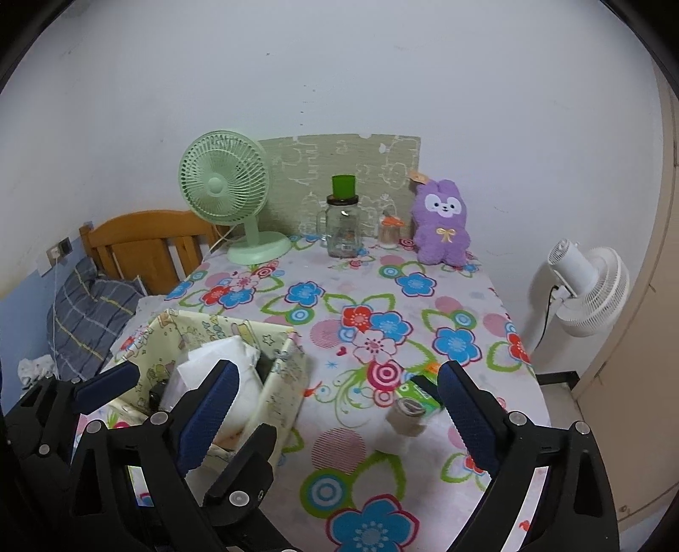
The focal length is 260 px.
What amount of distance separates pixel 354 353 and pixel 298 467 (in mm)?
181

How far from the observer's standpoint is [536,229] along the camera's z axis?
0.603 metres

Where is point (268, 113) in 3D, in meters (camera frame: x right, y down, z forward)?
(-0.180, -0.466, 0.556)

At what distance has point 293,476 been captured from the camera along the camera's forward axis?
0.713 ft

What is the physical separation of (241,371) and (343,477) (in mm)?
149

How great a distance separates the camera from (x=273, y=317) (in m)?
0.435

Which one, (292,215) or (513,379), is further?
(292,215)

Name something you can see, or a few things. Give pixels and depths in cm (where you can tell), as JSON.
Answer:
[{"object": "white folded soft cloth", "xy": [216, 356]}, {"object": "purple plush rabbit", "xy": [441, 224], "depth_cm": 54.0}, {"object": "small jar", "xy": [409, 412], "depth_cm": 18.9}, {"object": "yellow printed fabric box", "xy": [279, 382], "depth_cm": 22.0}]

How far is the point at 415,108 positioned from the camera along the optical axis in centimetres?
50.5

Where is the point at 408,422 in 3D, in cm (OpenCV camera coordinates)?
(5.9, 10.9, 19.1)

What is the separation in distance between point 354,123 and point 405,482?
69.9 centimetres

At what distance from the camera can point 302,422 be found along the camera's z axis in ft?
0.900

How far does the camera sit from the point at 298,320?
16.85 inches

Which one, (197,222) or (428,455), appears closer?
(428,455)

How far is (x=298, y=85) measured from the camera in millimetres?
507

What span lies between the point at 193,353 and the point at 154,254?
857 millimetres

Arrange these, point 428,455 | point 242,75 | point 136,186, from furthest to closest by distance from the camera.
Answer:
point 136,186, point 242,75, point 428,455

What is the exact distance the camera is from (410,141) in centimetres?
55.7
